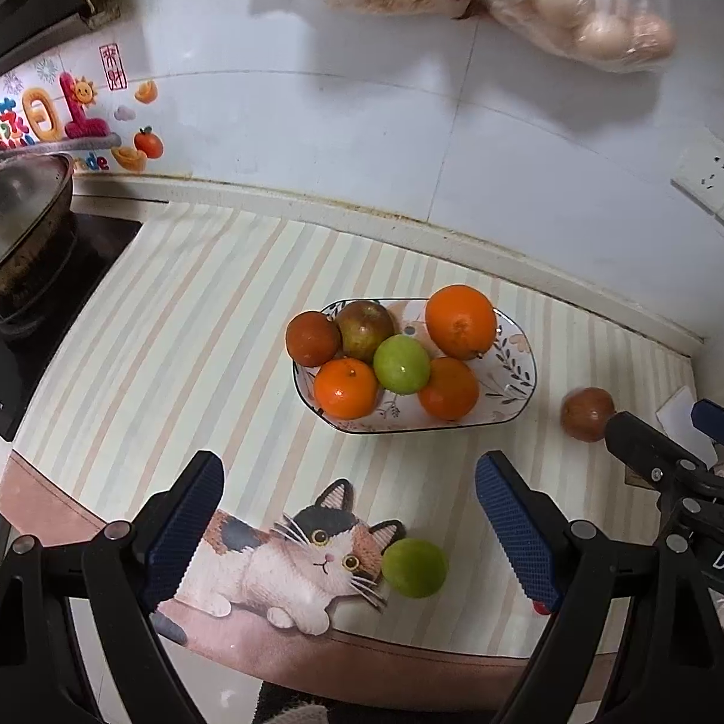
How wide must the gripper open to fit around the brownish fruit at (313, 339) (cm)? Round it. Probably around 5 cm.
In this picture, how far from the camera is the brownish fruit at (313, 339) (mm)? 343 mm from the camera.
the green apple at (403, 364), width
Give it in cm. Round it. Roughly 6 cm.
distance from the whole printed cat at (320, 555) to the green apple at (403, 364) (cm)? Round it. That's roughly 20 cm.
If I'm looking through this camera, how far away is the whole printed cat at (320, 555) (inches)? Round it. Somewhere near 12 in.
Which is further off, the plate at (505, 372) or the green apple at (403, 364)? I'd go with the plate.
